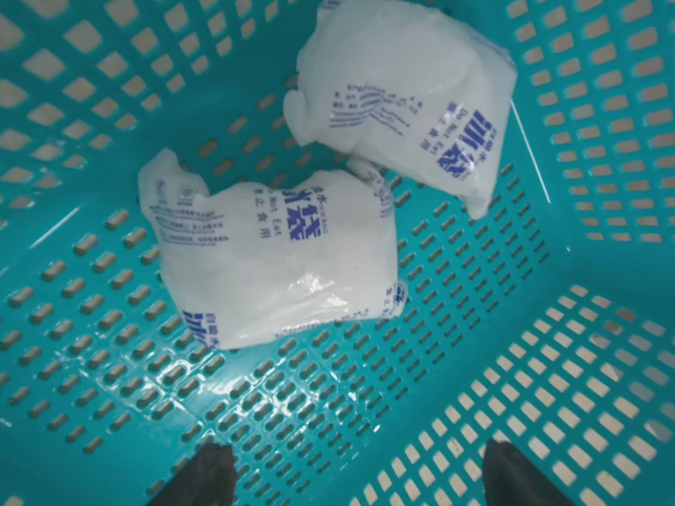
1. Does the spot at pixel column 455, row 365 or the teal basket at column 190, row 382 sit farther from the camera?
spot at pixel column 455, row 365
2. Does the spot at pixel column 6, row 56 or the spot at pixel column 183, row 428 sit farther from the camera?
spot at pixel column 183, row 428
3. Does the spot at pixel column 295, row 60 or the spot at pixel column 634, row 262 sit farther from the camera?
spot at pixel column 634, row 262
